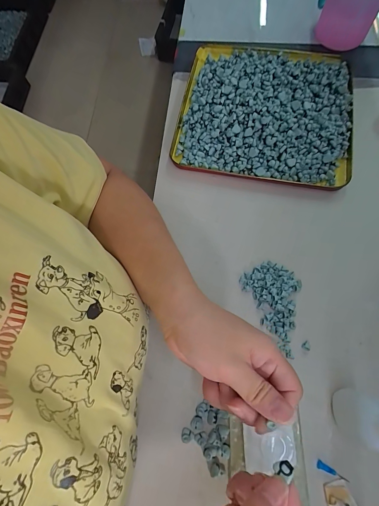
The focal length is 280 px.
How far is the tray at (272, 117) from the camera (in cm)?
39.3
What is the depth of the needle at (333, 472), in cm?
25.7
